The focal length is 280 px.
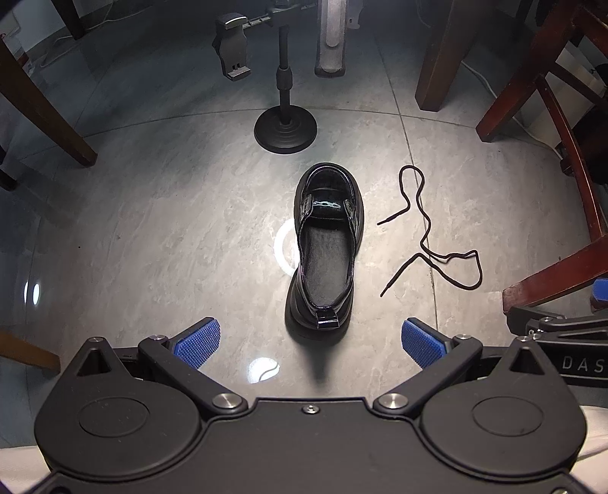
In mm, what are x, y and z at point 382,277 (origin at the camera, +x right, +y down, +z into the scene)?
(105, 42, 408)

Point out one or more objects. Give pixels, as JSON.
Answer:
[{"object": "shoe", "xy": [326, 243]}]

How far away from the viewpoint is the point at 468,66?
604mm

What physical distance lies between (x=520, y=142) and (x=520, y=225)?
0.252m

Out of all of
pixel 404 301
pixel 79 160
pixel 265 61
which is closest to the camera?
pixel 404 301

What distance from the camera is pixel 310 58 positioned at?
22.61 inches

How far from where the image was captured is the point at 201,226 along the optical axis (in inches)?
16.70

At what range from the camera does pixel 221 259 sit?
408 millimetres

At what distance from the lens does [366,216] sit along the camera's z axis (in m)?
0.439

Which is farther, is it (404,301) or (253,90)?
(253,90)

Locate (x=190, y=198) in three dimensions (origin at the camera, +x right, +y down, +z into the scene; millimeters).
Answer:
(-202, -84, 439)

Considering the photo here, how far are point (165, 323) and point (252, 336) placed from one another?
136 millimetres

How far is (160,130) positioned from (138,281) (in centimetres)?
31.5

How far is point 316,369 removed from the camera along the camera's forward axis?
363mm

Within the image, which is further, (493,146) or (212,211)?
(493,146)

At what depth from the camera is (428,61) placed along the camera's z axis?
42.5 cm

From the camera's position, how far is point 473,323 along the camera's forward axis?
1.274 feet

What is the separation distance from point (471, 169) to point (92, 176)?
0.784 meters
